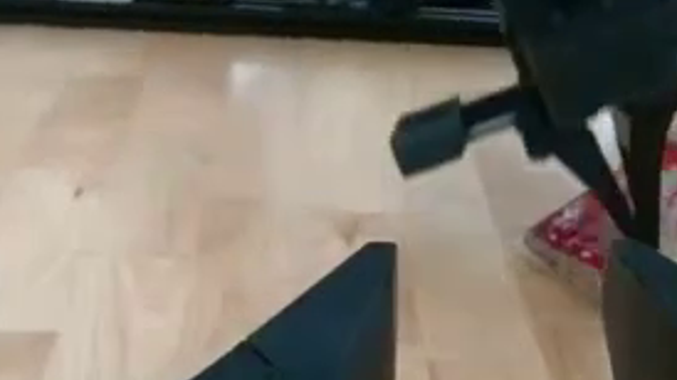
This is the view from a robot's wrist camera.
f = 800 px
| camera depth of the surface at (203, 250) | 362mm |
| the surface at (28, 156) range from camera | 416mm |
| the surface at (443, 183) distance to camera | 414mm |
